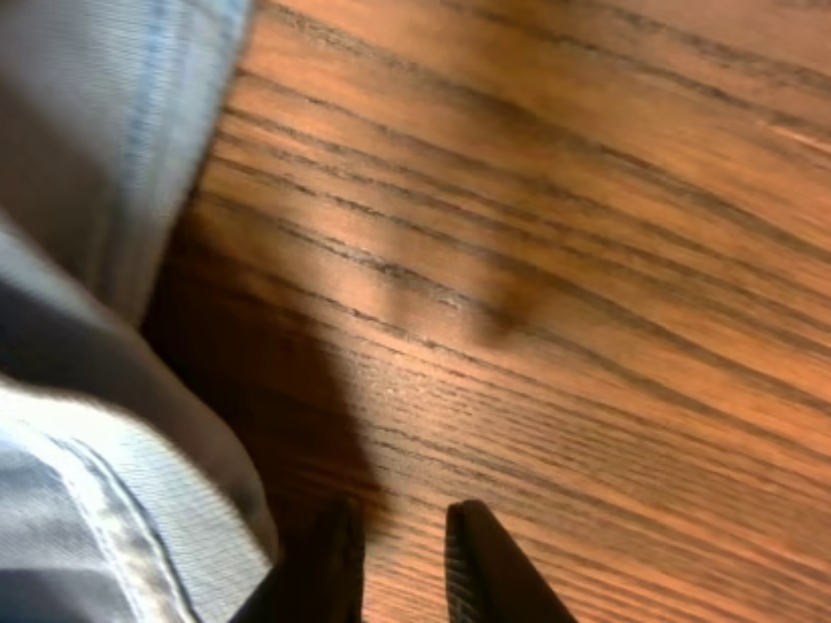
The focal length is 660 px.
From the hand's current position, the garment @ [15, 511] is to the left.
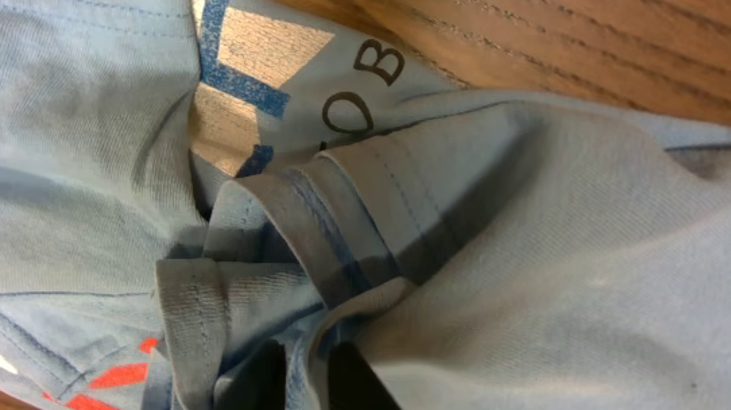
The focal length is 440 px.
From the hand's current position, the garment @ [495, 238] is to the right.
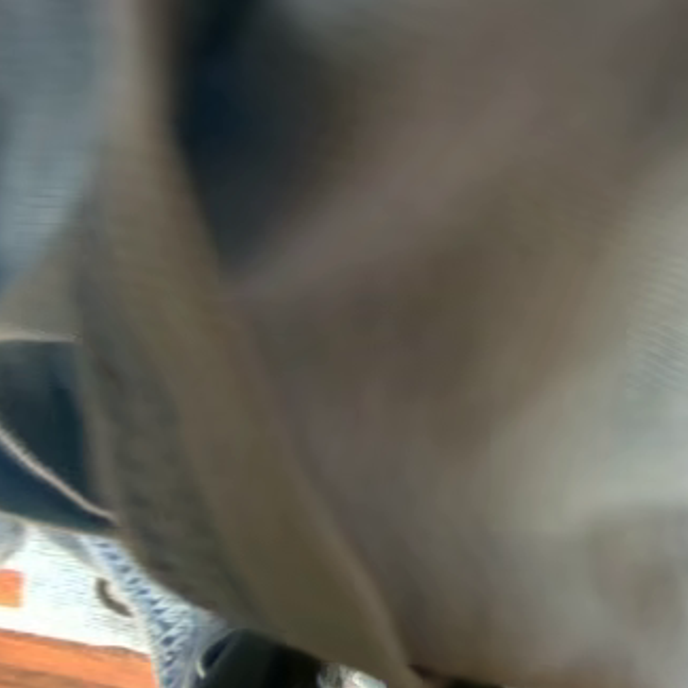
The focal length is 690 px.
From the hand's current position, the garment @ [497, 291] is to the right.
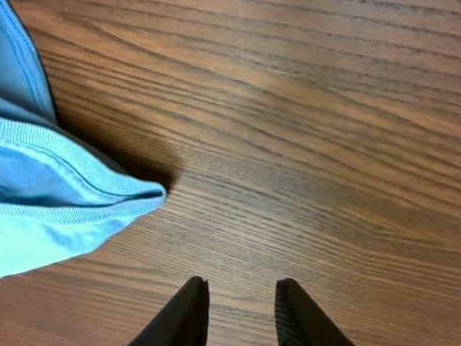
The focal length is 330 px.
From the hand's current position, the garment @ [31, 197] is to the left.
